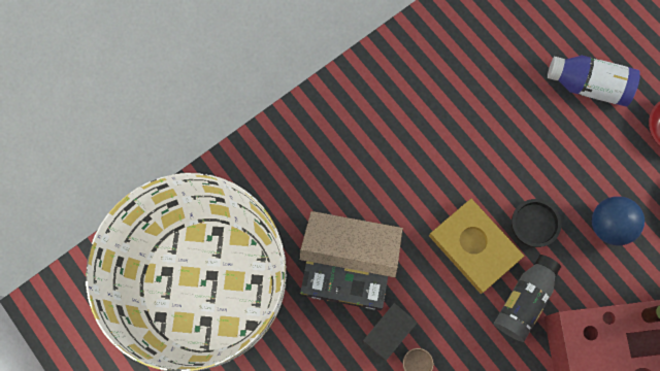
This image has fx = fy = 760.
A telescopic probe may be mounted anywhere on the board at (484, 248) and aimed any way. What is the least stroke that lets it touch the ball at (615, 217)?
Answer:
9.4 centimetres
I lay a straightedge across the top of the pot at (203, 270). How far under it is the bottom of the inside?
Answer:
14.5 centimetres
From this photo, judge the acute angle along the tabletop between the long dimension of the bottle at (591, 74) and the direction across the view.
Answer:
16 deg
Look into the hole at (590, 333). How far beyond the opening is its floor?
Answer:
3.2 centimetres
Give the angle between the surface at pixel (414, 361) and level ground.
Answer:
0 deg
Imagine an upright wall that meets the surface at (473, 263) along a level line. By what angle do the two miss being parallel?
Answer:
90 deg
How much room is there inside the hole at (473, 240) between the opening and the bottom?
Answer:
1.1 centimetres
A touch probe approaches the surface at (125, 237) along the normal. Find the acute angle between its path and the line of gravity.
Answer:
81 deg
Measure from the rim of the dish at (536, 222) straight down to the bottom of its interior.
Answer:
0.9 centimetres
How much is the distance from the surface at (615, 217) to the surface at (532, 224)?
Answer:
10.4 centimetres
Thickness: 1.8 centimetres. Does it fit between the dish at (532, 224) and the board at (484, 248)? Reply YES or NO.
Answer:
NO
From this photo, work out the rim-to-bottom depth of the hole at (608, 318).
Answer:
1.0 centimetres
